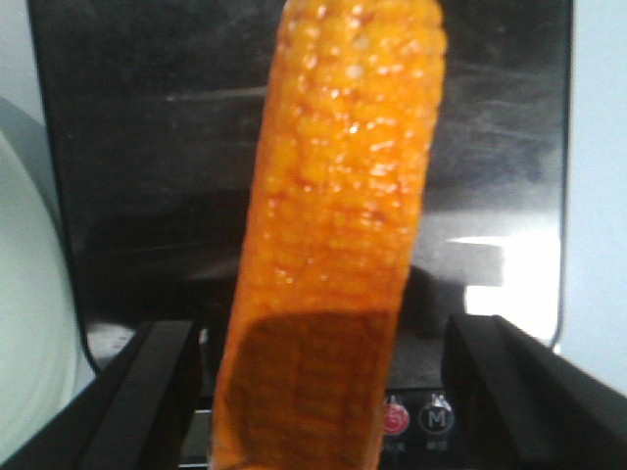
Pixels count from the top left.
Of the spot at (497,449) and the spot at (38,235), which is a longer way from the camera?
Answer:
The spot at (38,235)
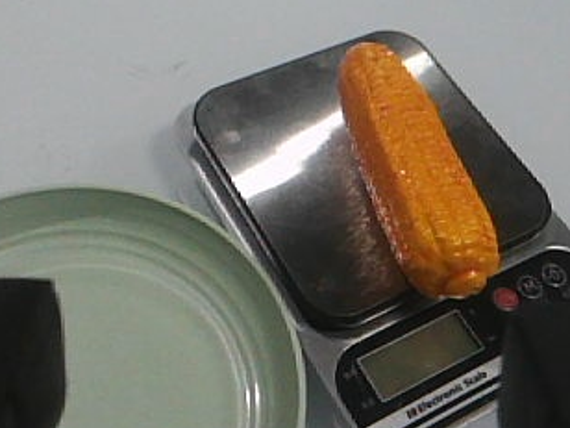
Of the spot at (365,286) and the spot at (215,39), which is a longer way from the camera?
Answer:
The spot at (215,39)
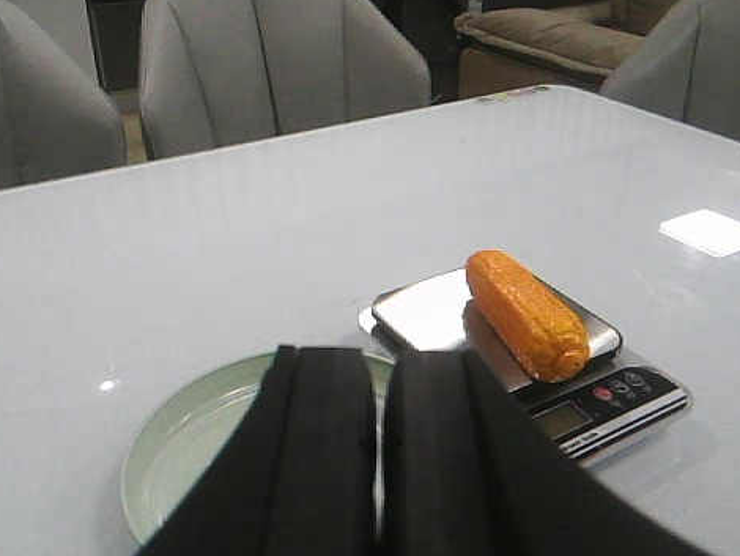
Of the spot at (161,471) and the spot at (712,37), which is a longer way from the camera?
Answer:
The spot at (712,37)
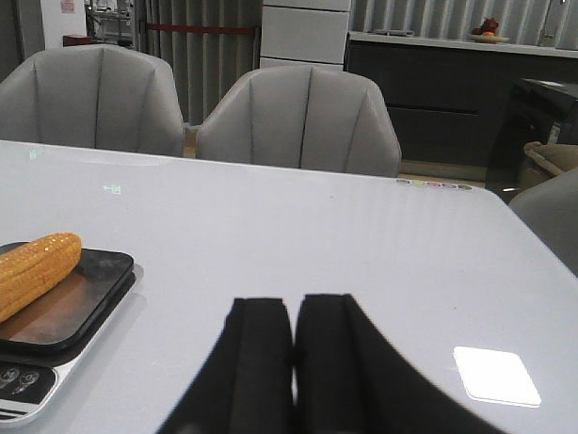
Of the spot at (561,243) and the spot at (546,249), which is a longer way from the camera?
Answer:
The spot at (561,243)
